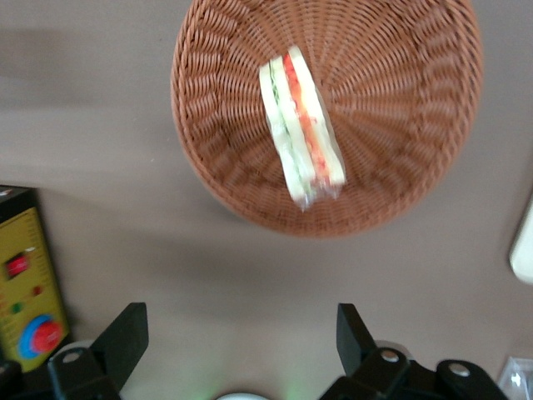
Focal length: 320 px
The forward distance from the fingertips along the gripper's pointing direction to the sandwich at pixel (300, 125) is 143 mm.
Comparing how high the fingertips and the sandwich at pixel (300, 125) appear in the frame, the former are lower.
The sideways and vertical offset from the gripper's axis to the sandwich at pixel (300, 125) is 41 mm to the right and 100 mm up.
